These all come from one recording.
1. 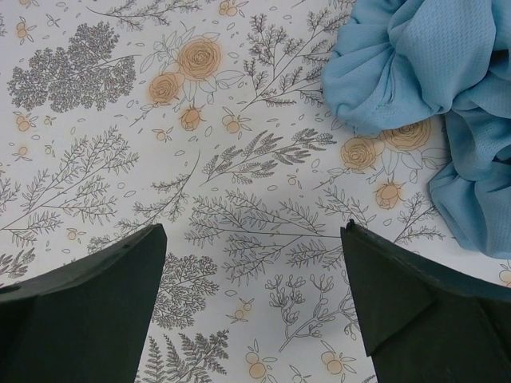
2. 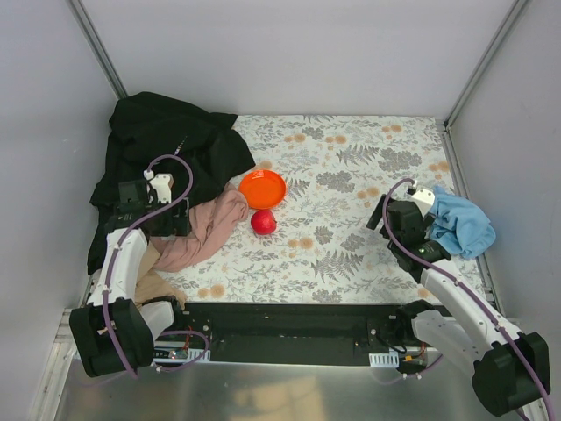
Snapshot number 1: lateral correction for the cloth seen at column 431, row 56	Right by 9.3 centimeters.
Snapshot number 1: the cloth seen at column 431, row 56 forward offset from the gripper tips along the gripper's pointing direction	7.8 centimeters.
